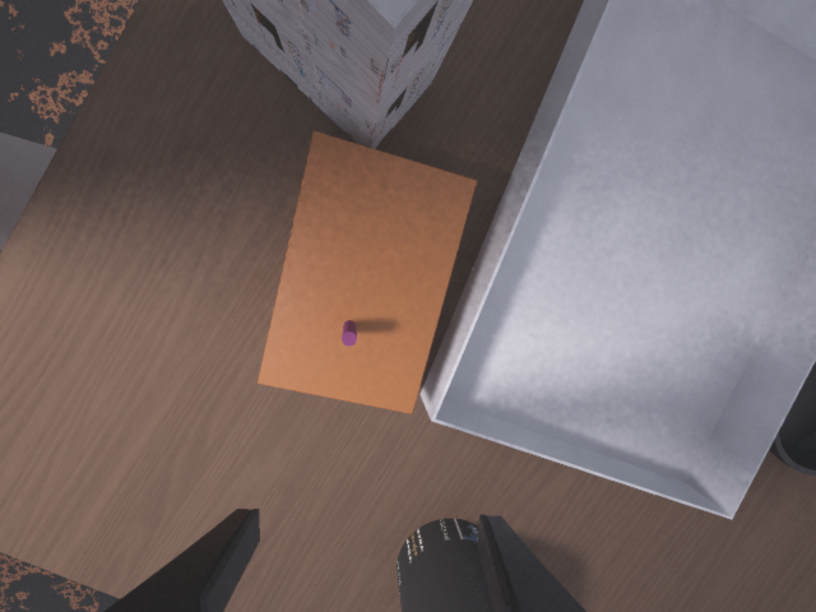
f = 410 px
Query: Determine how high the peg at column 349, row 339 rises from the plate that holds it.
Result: 2.7 cm
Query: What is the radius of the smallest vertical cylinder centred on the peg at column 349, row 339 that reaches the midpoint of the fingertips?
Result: 4.7 cm
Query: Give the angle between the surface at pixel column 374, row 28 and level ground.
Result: 90 degrees
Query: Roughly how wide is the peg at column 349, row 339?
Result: 0.7 cm
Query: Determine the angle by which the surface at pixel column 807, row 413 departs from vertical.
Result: 90 degrees
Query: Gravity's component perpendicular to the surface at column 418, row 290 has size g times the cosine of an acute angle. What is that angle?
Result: 0 degrees
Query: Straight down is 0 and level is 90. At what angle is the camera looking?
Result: 12 degrees
